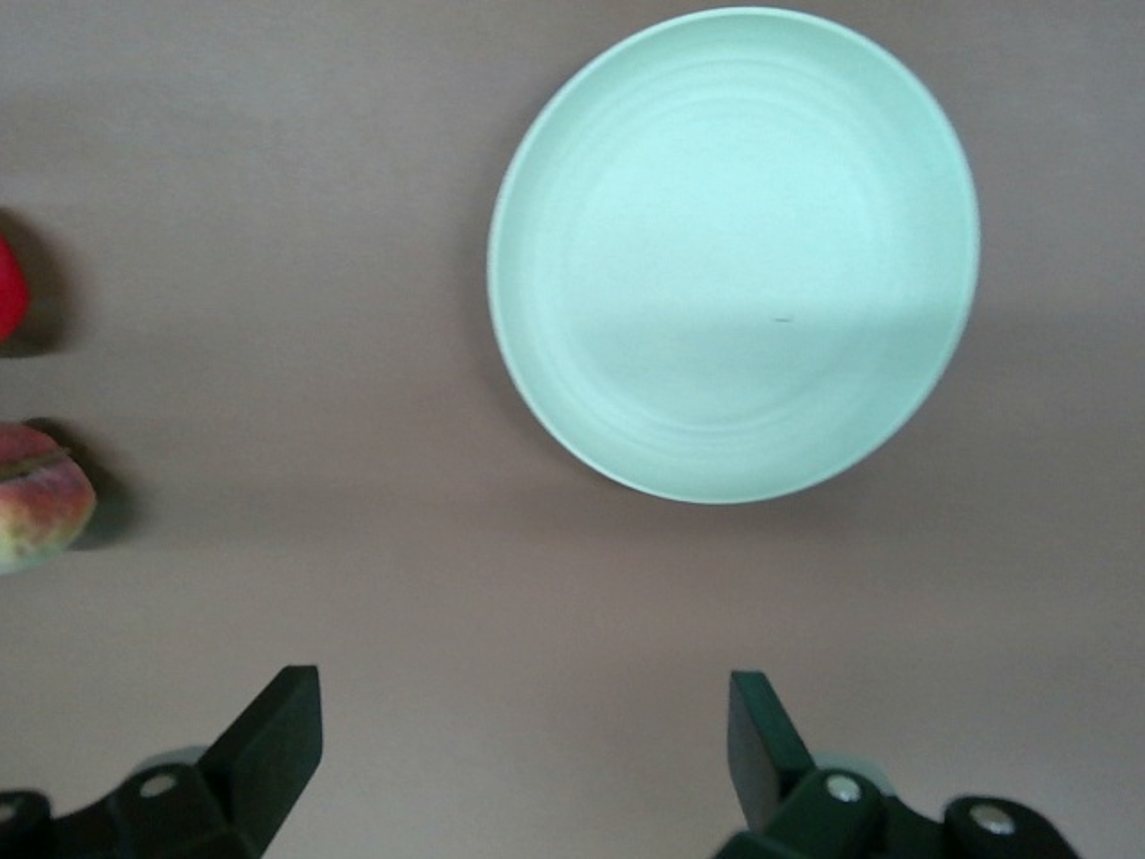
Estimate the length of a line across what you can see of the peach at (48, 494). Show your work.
True span: about 6.5 cm
Edge pixels: (48, 437), (48, 559)
Span in pixels = 559 - 437 = 122 px
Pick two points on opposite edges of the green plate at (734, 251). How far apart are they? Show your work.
True span: about 22.6 cm
Edge pixels: (487, 255), (979, 255)
Span in pixels = 979 - 487 = 492 px
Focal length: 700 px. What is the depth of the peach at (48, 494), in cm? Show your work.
Depth = focal length * true span / span in pixels = 700 * 6.5 / 122 = 37.3 cm
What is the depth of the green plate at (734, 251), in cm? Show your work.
Depth = focal length * true span / span in pixels = 700 * 22.6 / 492 = 32.2 cm
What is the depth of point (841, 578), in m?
0.397
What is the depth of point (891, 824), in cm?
9.9
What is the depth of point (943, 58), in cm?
31.7
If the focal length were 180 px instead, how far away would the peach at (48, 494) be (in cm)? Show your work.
Depth = focal length * true span / span in pixels = 180 * 6.5 / 122 = 9.6 cm
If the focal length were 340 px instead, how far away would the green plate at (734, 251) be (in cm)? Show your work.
Depth = focal length * true span / span in pixels = 340 * 22.6 / 492 = 15.6 cm
